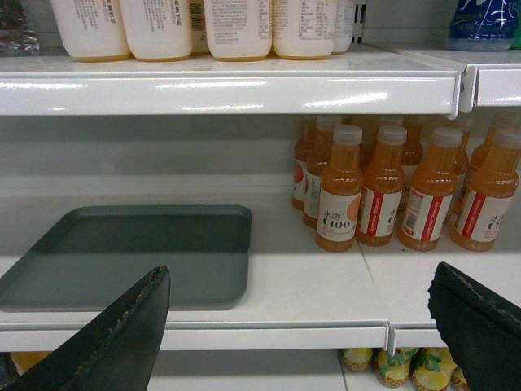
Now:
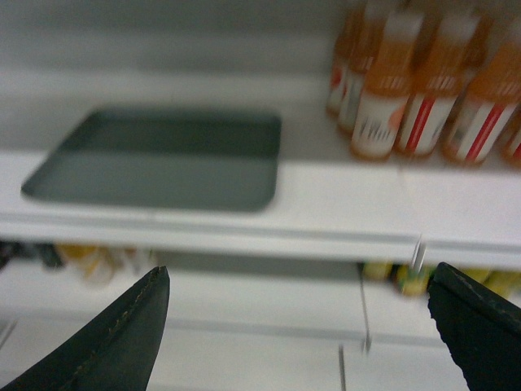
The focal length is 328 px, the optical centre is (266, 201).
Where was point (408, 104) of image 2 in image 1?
[361, 199]
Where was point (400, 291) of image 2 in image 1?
[383, 381]
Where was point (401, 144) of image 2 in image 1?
[362, 232]
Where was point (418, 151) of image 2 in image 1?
[377, 238]
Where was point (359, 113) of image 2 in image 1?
[320, 207]
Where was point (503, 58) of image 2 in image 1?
[432, 159]
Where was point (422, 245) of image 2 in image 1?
[392, 327]
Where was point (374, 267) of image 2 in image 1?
[353, 357]
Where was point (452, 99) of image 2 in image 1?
[398, 193]
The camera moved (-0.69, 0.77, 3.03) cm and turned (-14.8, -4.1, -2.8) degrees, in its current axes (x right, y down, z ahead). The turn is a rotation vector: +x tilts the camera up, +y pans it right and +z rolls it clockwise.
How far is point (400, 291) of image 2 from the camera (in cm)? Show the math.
Same point in image 1: (383, 381)
Lens distortion: small
Without the rotation = (383, 381) rotated by (14.8, 4.1, 2.8) degrees = (391, 291)
Disparity in x = 391 - 400 = -9 px, too small to triangulate
Depth ≈ 65.8 cm
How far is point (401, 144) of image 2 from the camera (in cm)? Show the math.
Same point in image 1: (362, 232)
Lens distortion: small
Without the rotation = (362, 232) rotated by (14.8, 4.1, 2.8) degrees = (389, 152)
Disparity in x = 389 - 401 = -12 px
Pixels from centre = 389 - 266 = 123 px
Depth = (focal length × move right - pixels from centre × move ahead) / disparity = (328 × (-0.69) - 123 × 3.03) / (-12) = (-226.32 - 372.69) / (-12) = -599.01 / (-12) = 49.9 cm
